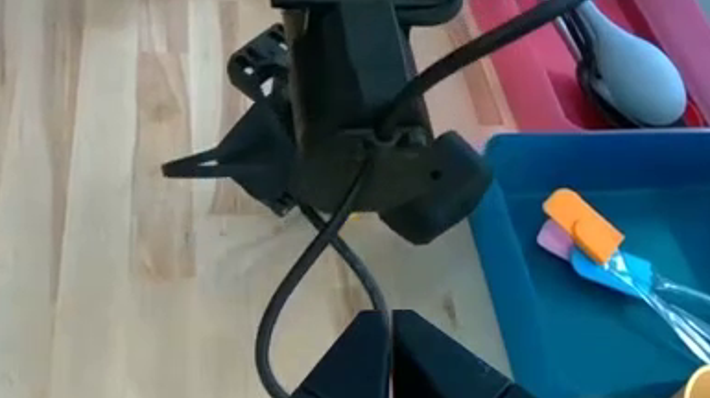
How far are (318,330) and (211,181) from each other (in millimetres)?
140

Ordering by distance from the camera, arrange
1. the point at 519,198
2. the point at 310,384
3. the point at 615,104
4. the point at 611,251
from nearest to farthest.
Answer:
the point at 310,384 → the point at 611,251 → the point at 519,198 → the point at 615,104

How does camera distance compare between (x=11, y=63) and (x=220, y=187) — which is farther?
(x=11, y=63)

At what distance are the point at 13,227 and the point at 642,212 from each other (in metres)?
0.475

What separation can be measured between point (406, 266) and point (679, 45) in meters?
0.368

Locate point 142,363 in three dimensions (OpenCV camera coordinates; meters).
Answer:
(-0.131, 0.102, 0.360)

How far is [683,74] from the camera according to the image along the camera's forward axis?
576 mm

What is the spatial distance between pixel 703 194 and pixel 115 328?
1.569 feet

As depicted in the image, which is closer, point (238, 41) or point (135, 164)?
point (135, 164)

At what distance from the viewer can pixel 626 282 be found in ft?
1.408

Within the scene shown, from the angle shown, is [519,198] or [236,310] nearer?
[236,310]

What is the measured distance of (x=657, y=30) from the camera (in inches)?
24.12

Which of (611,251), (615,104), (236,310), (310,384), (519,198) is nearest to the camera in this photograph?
(310,384)

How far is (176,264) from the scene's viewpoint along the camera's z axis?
403 mm

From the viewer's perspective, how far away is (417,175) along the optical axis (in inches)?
10.27

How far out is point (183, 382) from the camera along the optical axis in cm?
35.8

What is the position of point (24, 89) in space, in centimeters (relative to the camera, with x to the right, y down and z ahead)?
(-25.9, -8.6, 46.8)

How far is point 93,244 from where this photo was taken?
1.316 feet

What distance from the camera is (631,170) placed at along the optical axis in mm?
484

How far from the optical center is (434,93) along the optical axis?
1.763 ft

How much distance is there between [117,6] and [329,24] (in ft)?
1.179

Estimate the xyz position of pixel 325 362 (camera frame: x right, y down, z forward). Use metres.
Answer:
(-0.004, 0.022, 0.081)

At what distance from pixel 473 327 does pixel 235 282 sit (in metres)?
0.166
